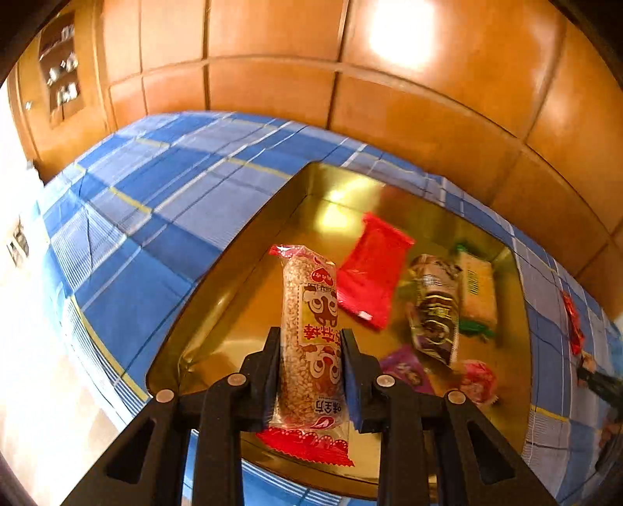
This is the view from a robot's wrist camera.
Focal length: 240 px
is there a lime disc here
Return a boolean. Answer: False
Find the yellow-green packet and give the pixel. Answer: 477,290
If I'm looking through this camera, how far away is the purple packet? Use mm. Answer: 154 millimeters
